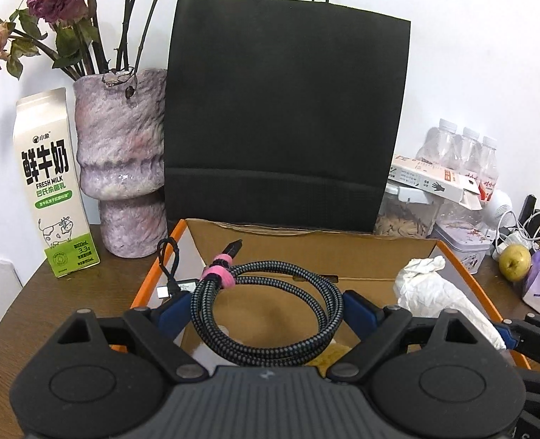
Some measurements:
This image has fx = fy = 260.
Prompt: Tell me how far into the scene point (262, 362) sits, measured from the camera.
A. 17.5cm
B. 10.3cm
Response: B

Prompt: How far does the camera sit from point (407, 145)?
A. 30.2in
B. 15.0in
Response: B

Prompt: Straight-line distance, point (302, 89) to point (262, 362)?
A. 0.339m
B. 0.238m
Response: B

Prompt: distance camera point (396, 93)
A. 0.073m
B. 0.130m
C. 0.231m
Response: C

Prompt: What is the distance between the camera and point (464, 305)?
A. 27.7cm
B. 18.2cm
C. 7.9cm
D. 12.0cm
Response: D

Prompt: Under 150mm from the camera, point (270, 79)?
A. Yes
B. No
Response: B

